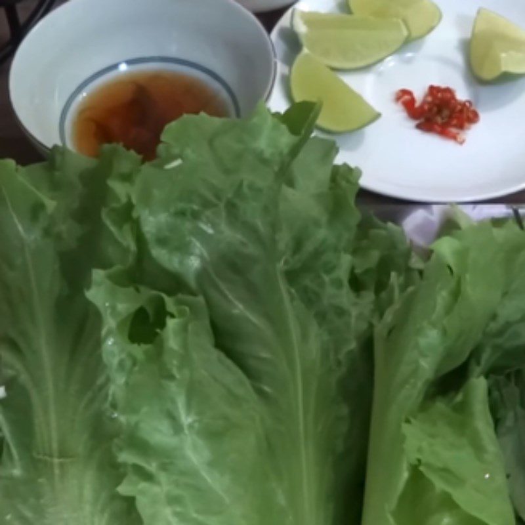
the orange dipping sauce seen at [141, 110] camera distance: 51.5 cm
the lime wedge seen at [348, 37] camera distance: 56.6 cm
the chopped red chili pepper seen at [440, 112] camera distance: 54.8 cm
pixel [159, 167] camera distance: 39.5 cm
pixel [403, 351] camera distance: 38.9 cm
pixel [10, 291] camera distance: 40.5 cm
